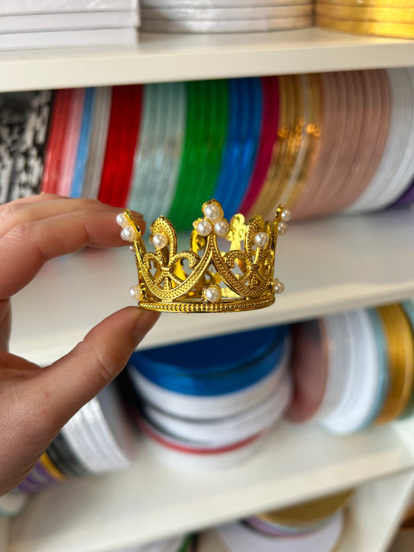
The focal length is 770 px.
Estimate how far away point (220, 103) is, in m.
0.332
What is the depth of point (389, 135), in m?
0.355
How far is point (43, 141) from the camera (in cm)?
31.8
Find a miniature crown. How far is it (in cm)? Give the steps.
Pixel: (208, 263)
Edges: (137, 266), (273, 258)
Apparent span = sqrt((273 - 137)^2 + (266 - 258)^2) = 136 px
Physical span ≈ 5.1 cm
Depth = focal length * physical span / apparent span = 770 * 5.1 / 136 = 28.9 cm
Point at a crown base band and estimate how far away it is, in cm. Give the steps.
Pixel: (209, 305)
Edges: (141, 307), (272, 302)
Apparent span = sqrt((272 - 141)^2 + (307 - 302)^2) = 131 px
Physical span ≈ 4.8 cm
Depth = focal length * physical span / apparent span = 770 * 4.8 / 131 = 28.2 cm
